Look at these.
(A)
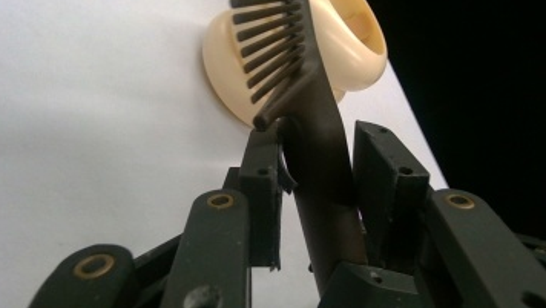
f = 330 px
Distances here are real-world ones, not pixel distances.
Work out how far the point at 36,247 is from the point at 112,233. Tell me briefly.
I get 0.028 m.
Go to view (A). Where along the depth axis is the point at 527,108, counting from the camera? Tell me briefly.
0.989 m from the camera.
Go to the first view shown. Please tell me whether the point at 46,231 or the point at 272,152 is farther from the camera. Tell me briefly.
Looks like the point at 46,231.
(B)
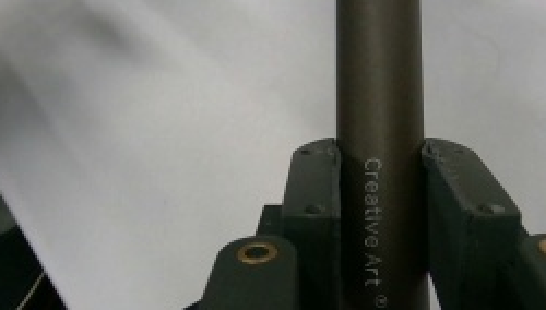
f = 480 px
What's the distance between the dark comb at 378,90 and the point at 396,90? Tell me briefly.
Somewhere around 0.003 m.
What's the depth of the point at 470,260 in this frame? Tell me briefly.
Close to 0.067 m.
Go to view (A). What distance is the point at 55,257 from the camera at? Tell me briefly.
About 0.133 m from the camera.
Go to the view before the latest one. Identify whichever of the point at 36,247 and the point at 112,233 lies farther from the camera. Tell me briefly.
The point at 112,233 is more distant.
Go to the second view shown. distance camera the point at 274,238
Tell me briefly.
0.073 m, roughly.
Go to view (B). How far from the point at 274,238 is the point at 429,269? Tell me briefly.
Roughly 0.032 m.
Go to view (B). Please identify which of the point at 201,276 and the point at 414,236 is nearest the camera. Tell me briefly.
The point at 414,236 is in front.
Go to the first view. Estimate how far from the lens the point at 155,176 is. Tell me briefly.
The camera is 0.178 m from the point at 155,176.
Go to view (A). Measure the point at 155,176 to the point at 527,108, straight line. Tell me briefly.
They're about 1.181 m apart.
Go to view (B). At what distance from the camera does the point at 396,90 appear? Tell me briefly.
Estimated at 0.086 m.
